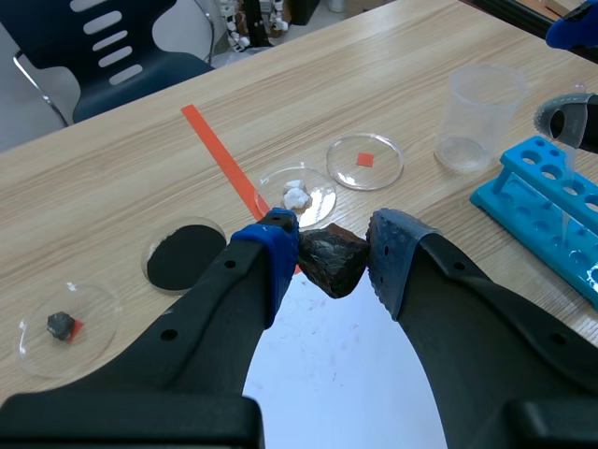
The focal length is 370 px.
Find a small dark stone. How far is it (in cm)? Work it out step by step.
Location: (60, 325)
Opposite edges: (48, 319), (72, 331)
Apparent size = √((72 − 48)² + (331 − 319)²) = 27 px
Real size ≈ 2.3 cm
Depth = focal length × real size ÷ apparent size = 370 × 2.3 ÷ 27 = 31.5 cm
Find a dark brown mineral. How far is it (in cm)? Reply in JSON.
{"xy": [332, 261], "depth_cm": 13.4}
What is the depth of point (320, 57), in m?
0.581
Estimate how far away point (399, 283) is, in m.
0.121
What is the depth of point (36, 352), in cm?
32.9
